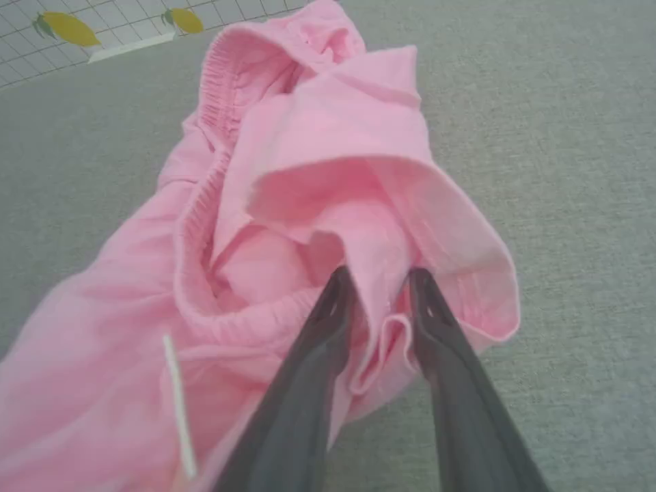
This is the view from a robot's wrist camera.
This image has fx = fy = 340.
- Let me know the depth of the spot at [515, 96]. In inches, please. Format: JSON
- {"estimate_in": 7.0}
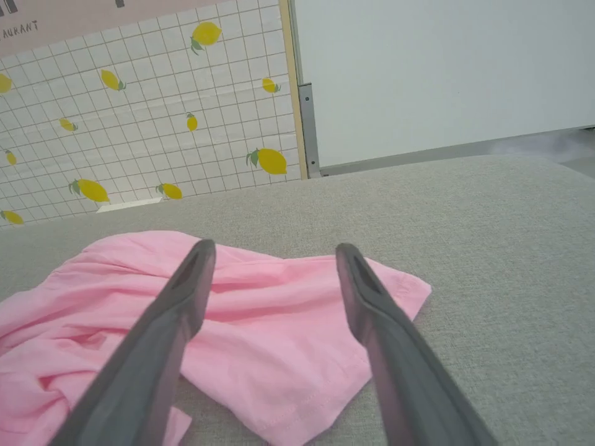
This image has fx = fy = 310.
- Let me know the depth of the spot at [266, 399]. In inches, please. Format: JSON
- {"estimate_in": 6.6}
